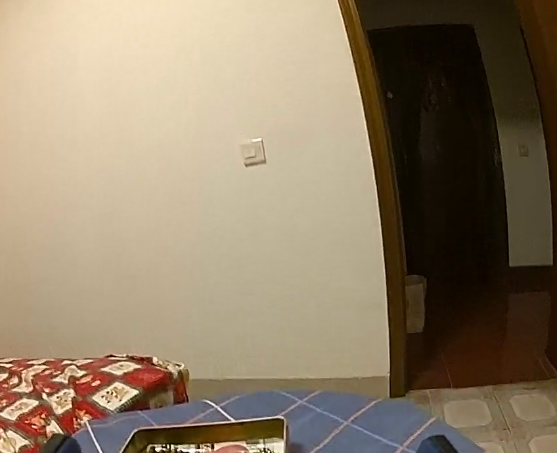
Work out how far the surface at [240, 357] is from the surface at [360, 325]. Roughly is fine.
0.5 m
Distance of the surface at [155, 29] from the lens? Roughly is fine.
1.5 m
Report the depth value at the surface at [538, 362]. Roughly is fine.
1.6 m
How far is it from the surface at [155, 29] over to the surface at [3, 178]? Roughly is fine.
1.1 m
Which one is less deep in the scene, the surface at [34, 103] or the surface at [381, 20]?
the surface at [34, 103]
